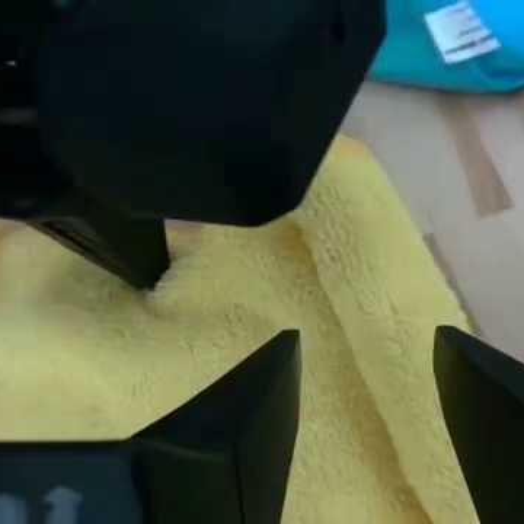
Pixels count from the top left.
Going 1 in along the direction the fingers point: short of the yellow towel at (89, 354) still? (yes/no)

Yes

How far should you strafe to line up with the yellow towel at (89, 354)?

Looks like 8.9 cm left.

